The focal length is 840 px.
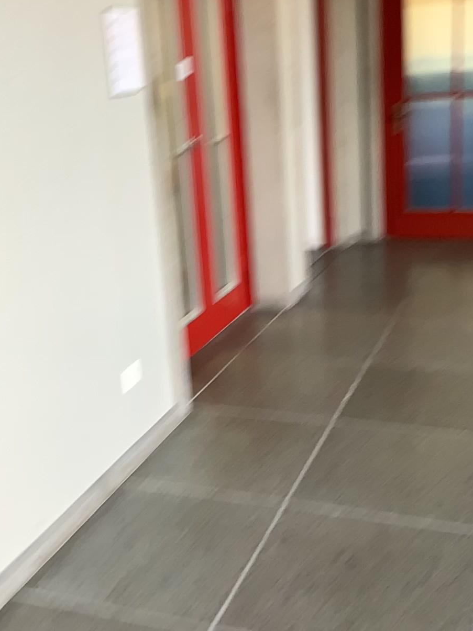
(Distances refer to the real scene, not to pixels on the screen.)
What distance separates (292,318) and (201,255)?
0.75 meters

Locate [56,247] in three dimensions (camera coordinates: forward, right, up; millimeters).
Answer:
(2773, -595, 224)

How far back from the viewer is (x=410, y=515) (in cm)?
285

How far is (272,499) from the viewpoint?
301 centimetres

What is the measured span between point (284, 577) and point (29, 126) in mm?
1590

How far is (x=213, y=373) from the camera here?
4.20 m

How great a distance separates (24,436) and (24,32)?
1.26 m

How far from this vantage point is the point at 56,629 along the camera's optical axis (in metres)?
2.40

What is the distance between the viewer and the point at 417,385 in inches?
153

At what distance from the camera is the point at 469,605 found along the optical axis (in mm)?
2389

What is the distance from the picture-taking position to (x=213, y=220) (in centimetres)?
469

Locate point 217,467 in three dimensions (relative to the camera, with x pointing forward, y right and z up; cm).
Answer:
(327, -7, -59)

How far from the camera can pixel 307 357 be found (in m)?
4.34

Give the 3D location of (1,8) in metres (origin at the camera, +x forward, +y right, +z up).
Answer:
(2.42, -0.69, 0.90)

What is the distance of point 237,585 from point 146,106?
188 cm

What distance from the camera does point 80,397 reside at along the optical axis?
296 centimetres
